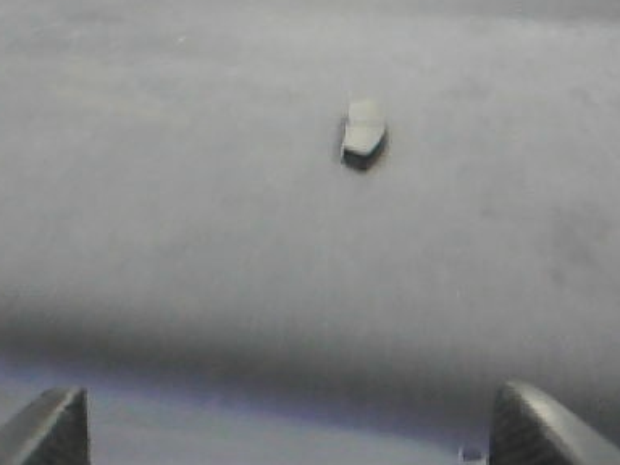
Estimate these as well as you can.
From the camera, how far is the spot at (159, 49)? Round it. The depth is 87 cm.
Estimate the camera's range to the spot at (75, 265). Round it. It's about 56 cm away.
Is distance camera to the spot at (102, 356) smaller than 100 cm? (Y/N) Y
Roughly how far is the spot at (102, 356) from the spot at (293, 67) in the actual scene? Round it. It's about 42 cm.
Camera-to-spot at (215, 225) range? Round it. Its depth is about 59 cm.
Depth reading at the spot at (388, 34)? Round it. Roughly 90 cm from the viewpoint.
